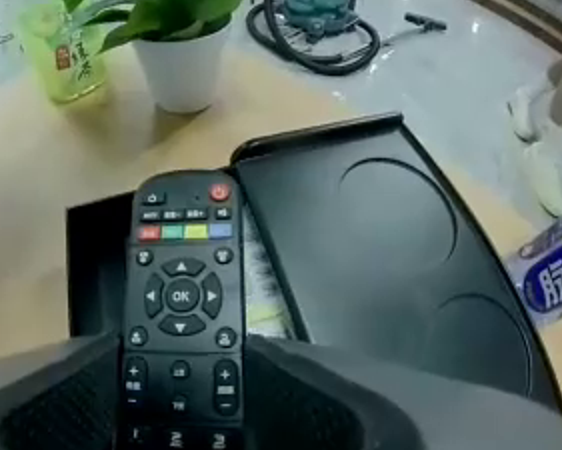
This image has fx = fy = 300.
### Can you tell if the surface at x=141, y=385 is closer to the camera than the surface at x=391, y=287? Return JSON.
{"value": true}

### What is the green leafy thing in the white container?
A potted plant

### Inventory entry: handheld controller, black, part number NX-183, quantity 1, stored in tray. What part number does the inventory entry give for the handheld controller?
NX-183

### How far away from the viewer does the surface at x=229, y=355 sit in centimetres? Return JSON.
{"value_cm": 10.0}

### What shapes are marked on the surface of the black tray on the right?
Large circles

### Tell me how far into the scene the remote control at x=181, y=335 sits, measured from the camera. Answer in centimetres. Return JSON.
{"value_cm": 9.6}

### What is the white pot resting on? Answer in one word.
Table

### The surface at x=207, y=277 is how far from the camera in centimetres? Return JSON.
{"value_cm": 10.4}

